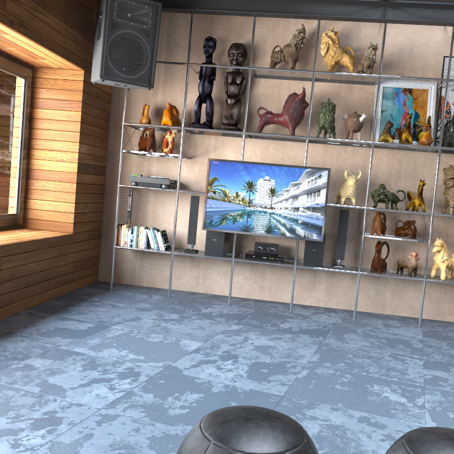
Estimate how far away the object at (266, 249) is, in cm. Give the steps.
Opposite edges: (254, 247), (278, 250)
Physical span ≈ 22.7 cm
Span in pixels = √((278 − 254)² + (250 − 247)²) = 24 px
Focal length ≈ 520 px
Depth = focal length × physical span / span in pixels = 520 × 22.7 / 24 = 491.8 cm
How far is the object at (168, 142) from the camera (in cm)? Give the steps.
Opposite edges: (170, 130), (166, 153)
Physical span ≈ 22.2 cm
Span in pixels = √((170 − 166)² + (153 − 130)²) = 23 px
Depth = focal length × physical span / span in pixels = 520 × 22.2 / 23 = 501.9 cm
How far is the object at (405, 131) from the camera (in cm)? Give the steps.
Opposite edges: (408, 112), (409, 144)
Physical span ≈ 27.9 cm
Span in pixels = √((409 − 408)² + (144 − 112)²) = 32 px
Depth = focal length × physical span / span in pixels = 520 × 27.9 / 32 = 453.4 cm
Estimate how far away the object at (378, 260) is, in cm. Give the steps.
Opposite edges: (385, 241), (379, 273)
Physical span ≈ 29.6 cm
Span in pixels = √((385 − 379)² + (273 − 241)²) = 33 px
Depth = focal length × physical span / span in pixels = 520 × 29.6 / 33 = 466.4 cm
